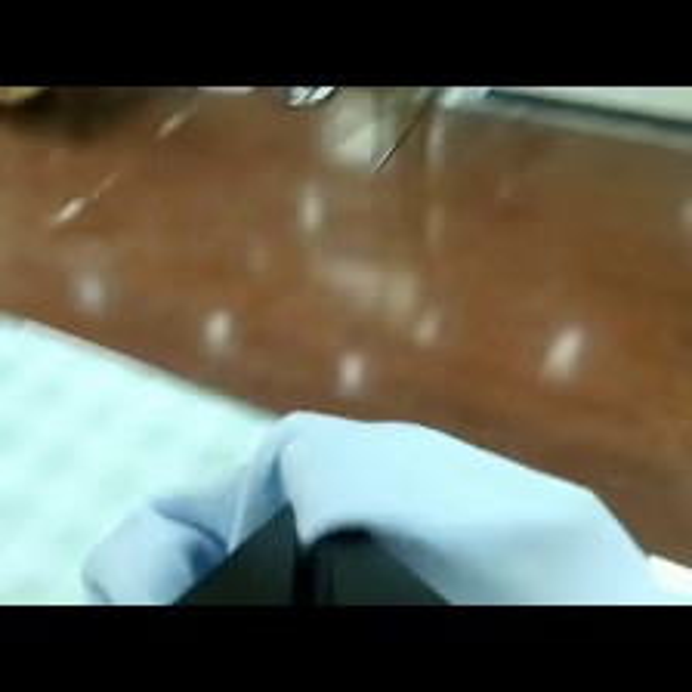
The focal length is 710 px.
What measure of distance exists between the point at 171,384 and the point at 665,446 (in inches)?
22.06

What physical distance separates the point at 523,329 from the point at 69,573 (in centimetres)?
60.8

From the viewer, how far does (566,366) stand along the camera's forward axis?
0.858 metres

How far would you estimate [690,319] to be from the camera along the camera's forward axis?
0.894m

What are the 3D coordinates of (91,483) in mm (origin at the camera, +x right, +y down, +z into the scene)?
(-225, 106, 761)

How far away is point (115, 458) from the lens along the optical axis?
0.780 m

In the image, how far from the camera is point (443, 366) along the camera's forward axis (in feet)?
2.862

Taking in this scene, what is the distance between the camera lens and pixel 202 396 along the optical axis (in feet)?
2.727

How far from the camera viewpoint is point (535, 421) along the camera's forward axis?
0.807 metres

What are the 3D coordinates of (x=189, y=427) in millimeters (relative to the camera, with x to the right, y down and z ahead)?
(-125, 49, 801)

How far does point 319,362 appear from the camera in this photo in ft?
2.915

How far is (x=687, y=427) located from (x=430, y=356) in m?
0.294

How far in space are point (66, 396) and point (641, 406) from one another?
2.192 feet

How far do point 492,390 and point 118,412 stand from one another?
17.32 inches

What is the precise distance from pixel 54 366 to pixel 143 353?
113 millimetres

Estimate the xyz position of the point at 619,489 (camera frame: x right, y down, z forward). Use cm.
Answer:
(33.4, 11.0, 74.3)

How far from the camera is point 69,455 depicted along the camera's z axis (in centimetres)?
78.6

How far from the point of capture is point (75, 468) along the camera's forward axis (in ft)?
2.541
